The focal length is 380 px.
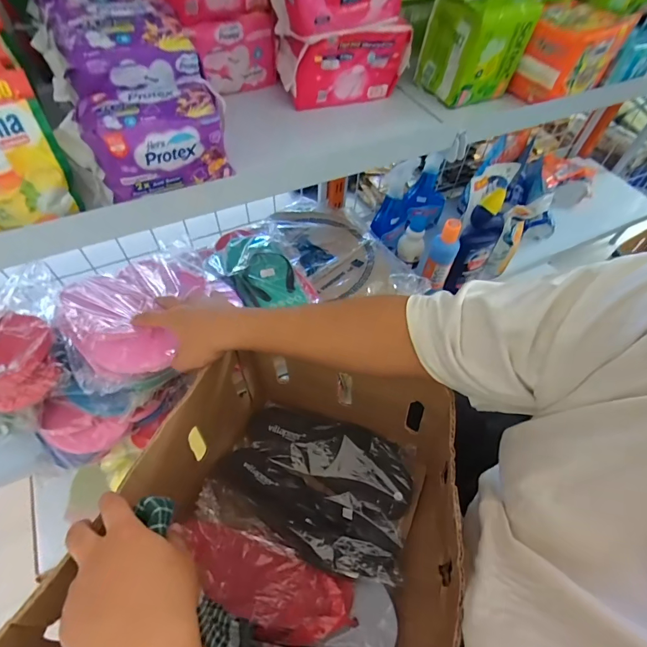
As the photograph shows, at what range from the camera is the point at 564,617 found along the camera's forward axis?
0.757ft

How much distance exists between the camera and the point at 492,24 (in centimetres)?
41.4

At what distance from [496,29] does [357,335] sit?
37.3cm

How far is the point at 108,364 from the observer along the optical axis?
46.3cm

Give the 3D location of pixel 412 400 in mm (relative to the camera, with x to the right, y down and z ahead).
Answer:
(109, 95, 464)

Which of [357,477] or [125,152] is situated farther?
[357,477]

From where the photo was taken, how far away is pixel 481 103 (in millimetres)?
497

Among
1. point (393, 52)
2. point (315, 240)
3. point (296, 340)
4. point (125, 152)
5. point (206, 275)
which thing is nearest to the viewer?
point (125, 152)

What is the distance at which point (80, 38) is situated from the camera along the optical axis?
0.30m

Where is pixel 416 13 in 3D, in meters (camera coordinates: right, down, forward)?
(0.130, -0.434, 0.530)

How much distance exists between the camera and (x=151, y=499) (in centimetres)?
31.2

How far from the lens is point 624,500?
223mm

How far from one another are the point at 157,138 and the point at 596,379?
1.203 feet

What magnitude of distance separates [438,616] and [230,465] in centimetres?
30.6

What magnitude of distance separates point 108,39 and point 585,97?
22.42 inches

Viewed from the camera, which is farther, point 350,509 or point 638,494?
point 350,509

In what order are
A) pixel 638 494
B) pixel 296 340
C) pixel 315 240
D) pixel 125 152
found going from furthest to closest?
pixel 315 240, pixel 296 340, pixel 125 152, pixel 638 494

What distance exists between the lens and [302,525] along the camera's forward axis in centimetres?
43.8

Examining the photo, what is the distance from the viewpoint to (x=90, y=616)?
0.23 metres

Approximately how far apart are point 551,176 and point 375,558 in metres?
1.04

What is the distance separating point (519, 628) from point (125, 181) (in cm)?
42.8

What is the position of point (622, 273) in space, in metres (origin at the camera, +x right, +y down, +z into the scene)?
(0.201, -0.034, 0.254)

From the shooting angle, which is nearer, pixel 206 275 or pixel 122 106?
pixel 122 106
